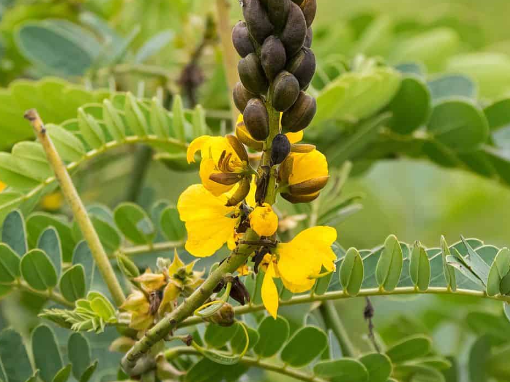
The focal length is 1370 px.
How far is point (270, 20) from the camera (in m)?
0.388
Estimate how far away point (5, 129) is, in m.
0.572
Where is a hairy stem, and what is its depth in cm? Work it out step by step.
Position in the image: (77, 207)
Opposite edges: (31, 109), (121, 302)
Span in pixels = √((121 - 31)² + (302 - 109)²) = 213 px
Physical span ≈ 7.0 cm
Distance = focal length · physical span / span in pixels = 1370 · 7.0 / 213 = 45.0 cm
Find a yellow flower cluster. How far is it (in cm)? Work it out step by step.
Position in the image: (241, 210)
Opposite edges: (192, 141), (318, 276)
Span in pixels = √((318 - 192)² + (276 - 141)²) = 185 px
Physical span ≈ 5.5 cm
Distance = focal length · physical span / span in pixels = 1370 · 5.5 / 185 = 40.7 cm
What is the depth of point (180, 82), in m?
0.623
